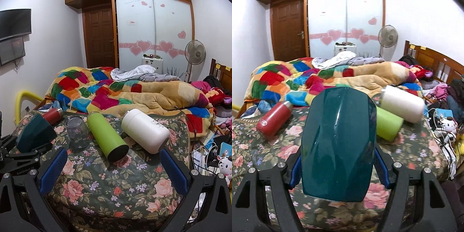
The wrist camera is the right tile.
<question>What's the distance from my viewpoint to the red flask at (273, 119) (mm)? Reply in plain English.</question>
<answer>The red flask at (273, 119) sits about 239mm away.</answer>
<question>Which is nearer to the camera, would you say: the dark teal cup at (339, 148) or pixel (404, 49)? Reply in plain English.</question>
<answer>Looks like the dark teal cup at (339, 148).</answer>
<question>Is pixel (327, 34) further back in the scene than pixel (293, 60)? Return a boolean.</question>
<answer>True</answer>
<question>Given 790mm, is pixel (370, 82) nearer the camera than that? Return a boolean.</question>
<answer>True</answer>
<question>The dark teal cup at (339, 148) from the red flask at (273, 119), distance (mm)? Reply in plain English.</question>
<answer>My estimate is 255mm.</answer>
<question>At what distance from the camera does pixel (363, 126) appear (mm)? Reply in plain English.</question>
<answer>It's roughly 77mm from the lens.</answer>
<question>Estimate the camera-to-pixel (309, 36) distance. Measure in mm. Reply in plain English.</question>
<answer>Around 1499mm.</answer>
